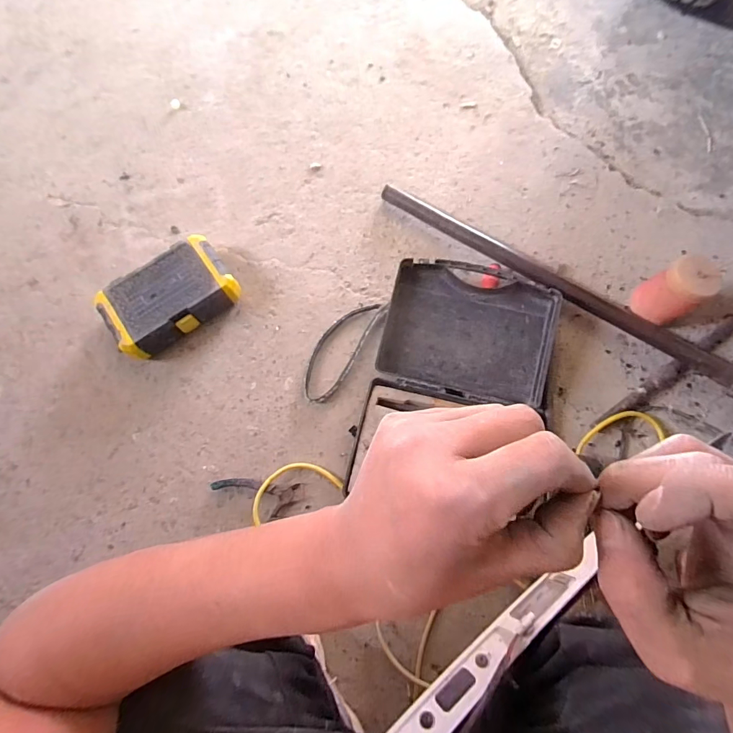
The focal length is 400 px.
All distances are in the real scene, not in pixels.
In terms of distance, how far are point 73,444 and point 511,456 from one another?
85.8 centimetres

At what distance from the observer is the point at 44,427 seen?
74.8 centimetres

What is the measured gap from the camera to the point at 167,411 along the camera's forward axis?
2.435 feet

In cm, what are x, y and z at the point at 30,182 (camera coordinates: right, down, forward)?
(-79.4, -43.6, 93.6)

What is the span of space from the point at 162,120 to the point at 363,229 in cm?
57.5

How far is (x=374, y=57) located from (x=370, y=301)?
0.673 metres

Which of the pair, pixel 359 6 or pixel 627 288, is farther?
pixel 359 6

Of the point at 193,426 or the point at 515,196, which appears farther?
the point at 515,196

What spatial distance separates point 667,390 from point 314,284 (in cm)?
70.5

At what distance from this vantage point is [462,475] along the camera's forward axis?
5.58 inches

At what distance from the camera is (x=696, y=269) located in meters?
0.669

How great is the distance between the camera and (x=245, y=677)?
0.951 ft

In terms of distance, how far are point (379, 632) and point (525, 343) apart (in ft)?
1.778

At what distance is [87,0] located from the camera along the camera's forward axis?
43.96 inches

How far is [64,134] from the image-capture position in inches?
37.57

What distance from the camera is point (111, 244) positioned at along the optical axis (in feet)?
2.789

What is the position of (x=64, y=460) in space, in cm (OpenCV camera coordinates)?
(-56.1, 17.5, 73.5)

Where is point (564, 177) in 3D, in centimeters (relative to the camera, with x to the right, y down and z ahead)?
(44.2, -42.4, 88.6)

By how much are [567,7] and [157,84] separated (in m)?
1.080

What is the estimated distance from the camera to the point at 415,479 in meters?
0.146

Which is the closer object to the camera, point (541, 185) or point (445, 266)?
point (445, 266)

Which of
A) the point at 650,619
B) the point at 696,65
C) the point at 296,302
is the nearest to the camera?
the point at 650,619

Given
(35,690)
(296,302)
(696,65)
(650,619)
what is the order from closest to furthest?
1. (650,619)
2. (35,690)
3. (296,302)
4. (696,65)
